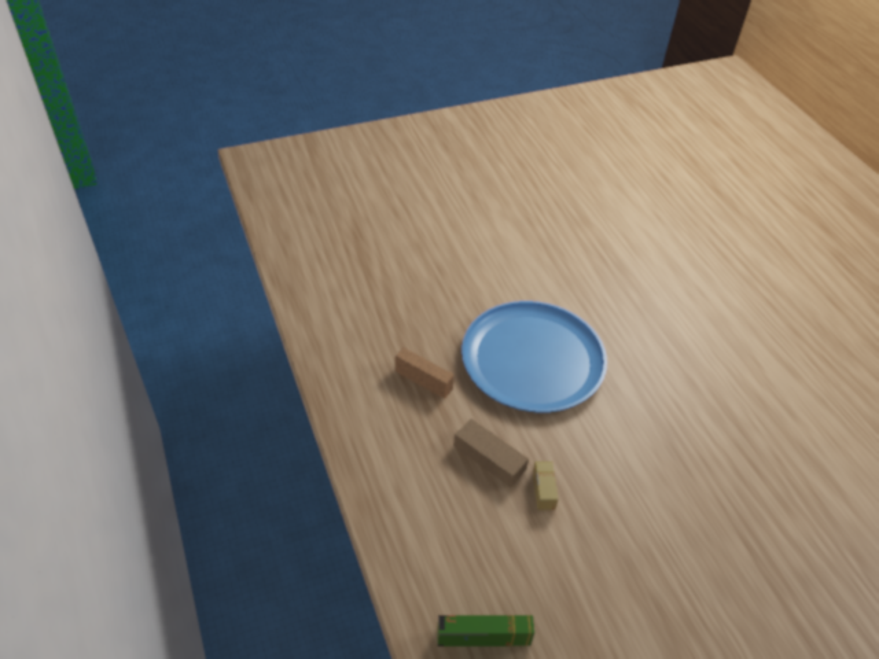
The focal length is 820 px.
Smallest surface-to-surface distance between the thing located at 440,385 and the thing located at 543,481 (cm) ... 16.1
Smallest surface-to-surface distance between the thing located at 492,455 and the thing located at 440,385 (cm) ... 6.1
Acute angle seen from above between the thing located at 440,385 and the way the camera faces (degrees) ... 59
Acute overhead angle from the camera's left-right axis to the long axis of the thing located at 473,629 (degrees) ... 1
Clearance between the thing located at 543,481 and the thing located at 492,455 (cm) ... 0.8
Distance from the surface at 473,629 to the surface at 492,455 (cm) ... 23.4
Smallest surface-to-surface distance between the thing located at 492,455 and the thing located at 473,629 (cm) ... 18.4
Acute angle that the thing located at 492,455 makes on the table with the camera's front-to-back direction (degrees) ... 53
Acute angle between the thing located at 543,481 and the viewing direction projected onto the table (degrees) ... 5
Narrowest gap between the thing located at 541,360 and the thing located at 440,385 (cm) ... 2.7
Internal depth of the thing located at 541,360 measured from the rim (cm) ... 1.3
